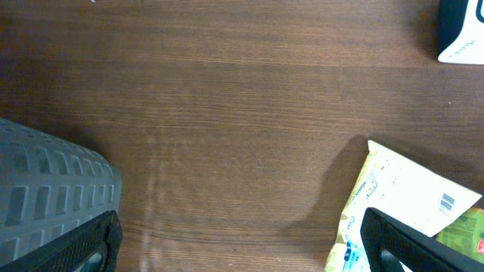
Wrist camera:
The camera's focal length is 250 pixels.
the green packet gripper-relative location	right by 10.2 inches, down by 6.3 inches and forward by 5.3 inches
